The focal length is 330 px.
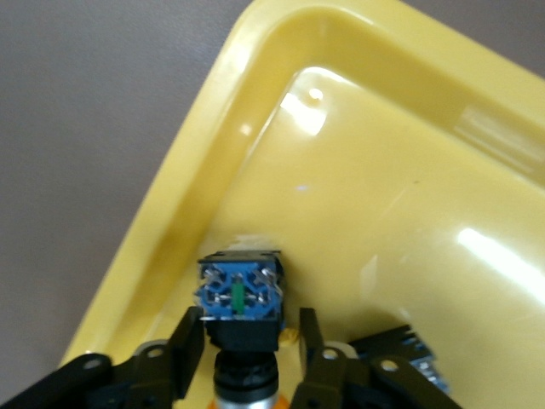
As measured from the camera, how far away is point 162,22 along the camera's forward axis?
15.5cm

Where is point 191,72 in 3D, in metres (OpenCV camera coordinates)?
(-0.040, -0.064, 0.157)

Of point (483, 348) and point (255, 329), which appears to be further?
point (483, 348)

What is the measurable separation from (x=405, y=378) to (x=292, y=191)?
8.9cm

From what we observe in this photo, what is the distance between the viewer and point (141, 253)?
0.136 m

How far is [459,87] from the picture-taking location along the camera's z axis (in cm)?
12.7

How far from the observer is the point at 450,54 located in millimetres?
123

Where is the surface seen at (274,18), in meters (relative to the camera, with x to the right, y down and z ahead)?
(0.000, -0.072, 0.126)

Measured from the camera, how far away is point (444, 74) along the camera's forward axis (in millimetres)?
127

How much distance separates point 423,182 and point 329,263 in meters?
0.058

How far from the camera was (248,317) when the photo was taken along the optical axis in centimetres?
13.3

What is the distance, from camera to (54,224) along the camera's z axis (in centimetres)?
17.3

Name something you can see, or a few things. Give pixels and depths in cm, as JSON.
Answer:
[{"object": "upturned button", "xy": [240, 298], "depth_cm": 13.4}]

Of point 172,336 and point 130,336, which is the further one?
point 130,336

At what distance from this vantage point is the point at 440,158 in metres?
0.150

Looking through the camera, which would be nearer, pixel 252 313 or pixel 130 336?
pixel 252 313

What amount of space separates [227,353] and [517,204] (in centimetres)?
14.5

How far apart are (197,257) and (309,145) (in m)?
0.079
